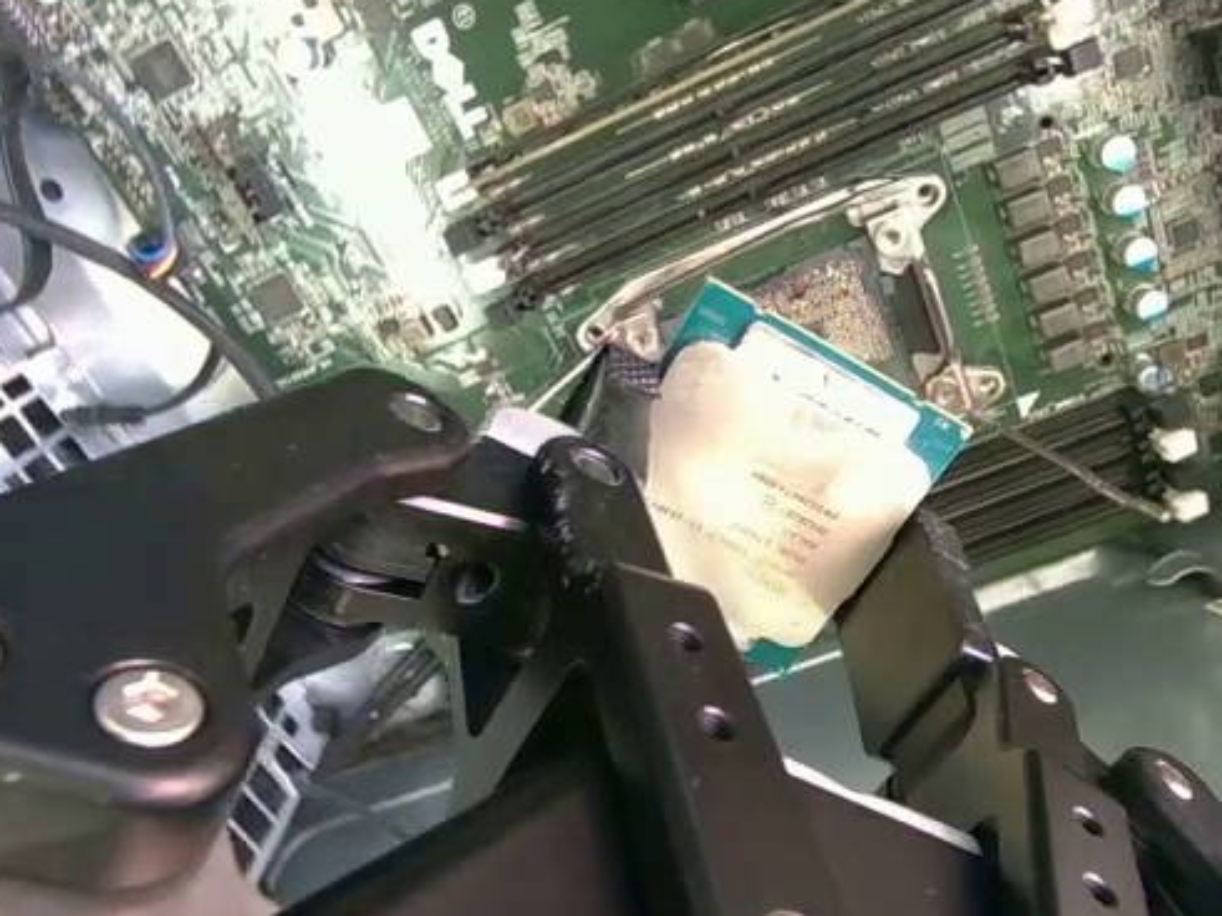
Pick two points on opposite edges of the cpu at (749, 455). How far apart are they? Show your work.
True size ≈ 4.4 cm
Edge pixels: (658, 381), (879, 559)
Size in the image = √((879 − 658)² + (559 − 381)²) = 284 px
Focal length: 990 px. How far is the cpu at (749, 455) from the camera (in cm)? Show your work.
Depth = focal length × true size / size in the image = 990 × 4.4 / 284 = 15.3 cm
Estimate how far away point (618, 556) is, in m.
0.100
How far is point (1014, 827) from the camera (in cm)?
9.5
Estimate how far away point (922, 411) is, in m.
0.143
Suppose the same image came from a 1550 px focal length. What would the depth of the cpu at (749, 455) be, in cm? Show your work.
Depth = focal length × true size / size in the image = 1550 × 4.4 / 284 = 24.0 cm
